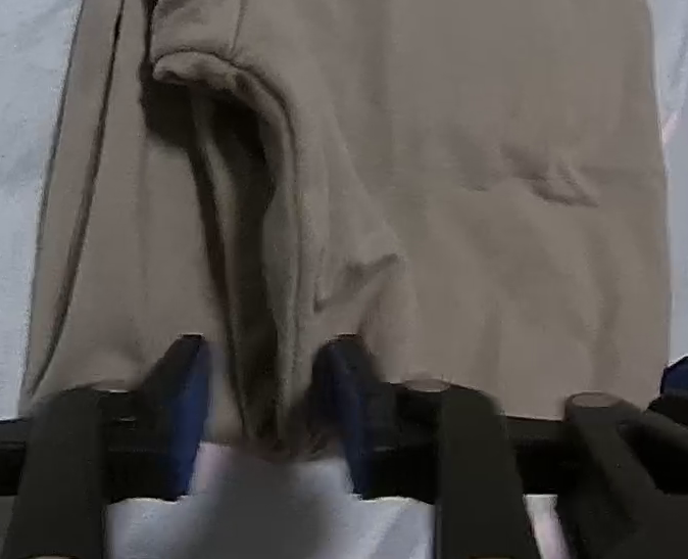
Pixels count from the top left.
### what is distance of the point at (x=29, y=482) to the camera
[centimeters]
7.7 cm

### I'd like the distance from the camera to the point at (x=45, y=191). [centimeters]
15.8 cm

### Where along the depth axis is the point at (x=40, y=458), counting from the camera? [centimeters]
8.2 cm

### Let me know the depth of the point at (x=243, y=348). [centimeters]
16.5 cm

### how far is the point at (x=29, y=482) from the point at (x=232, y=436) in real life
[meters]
0.096 m

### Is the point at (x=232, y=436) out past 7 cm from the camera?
Yep

